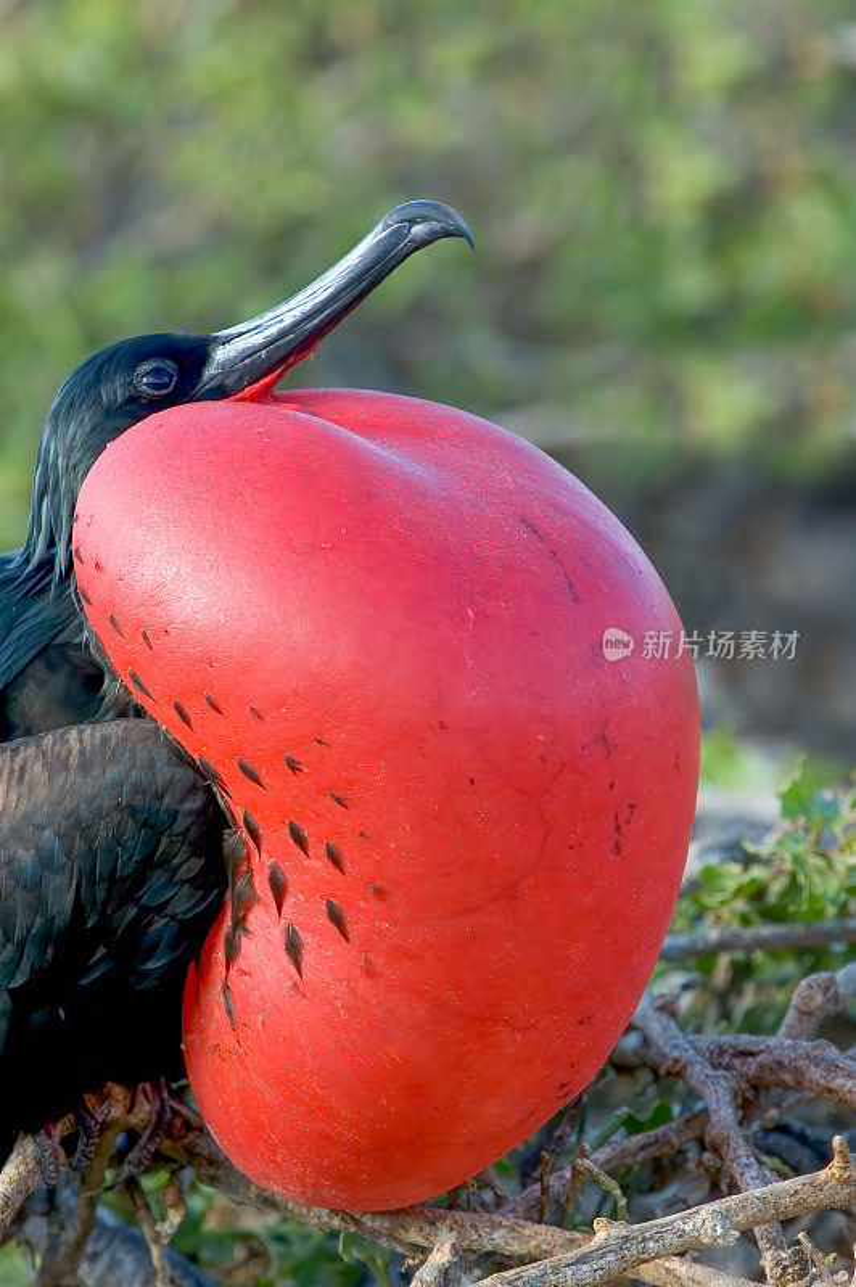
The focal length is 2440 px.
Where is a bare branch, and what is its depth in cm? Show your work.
Pixel: (716, 1123)
Edge pixels: (649, 995), (787, 1271)
Size in the image = sqrt((787 - 649)^2 + (1271 - 995)^2) = 309 px
True size ≈ 10.5 cm
Depth = focal length * true size / size in the image = 2440 * 10.5 / 309 = 82.9 cm
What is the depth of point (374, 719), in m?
0.695
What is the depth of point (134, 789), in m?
0.752
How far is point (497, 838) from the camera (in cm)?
70.6
